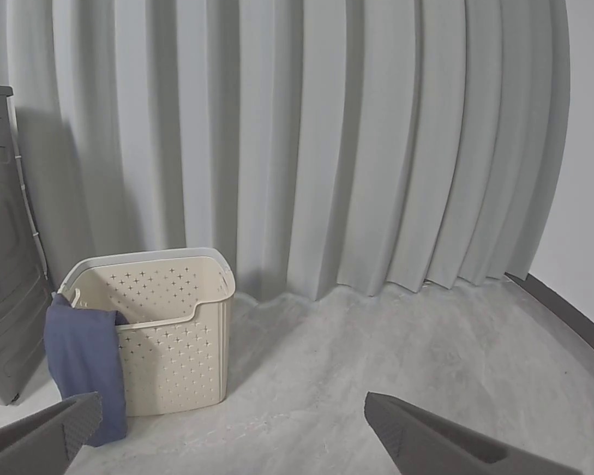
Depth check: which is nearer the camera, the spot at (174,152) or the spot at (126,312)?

The spot at (126,312) is closer to the camera.

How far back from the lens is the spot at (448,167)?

I'd say 40.8 in.

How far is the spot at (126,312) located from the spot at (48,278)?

Around 15.6 in.

